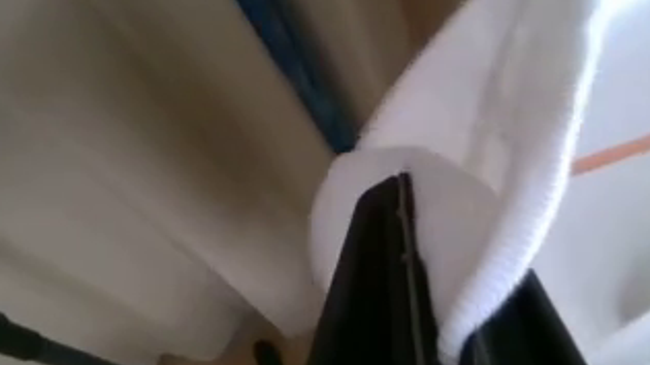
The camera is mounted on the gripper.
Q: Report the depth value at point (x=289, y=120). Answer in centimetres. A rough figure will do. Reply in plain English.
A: The distance between the lens and point (x=289, y=120) is 78 cm.
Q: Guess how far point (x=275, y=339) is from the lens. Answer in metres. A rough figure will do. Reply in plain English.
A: The distance from the camera to point (x=275, y=339) is 1.32 m.
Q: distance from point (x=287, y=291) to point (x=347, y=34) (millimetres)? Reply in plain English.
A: The 3D distance between point (x=287, y=291) and point (x=347, y=34) comes to 590 mm.
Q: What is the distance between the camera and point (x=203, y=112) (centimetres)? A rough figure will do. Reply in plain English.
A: The depth of point (x=203, y=112) is 76 cm.
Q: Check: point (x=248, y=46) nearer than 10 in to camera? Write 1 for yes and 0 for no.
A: 0
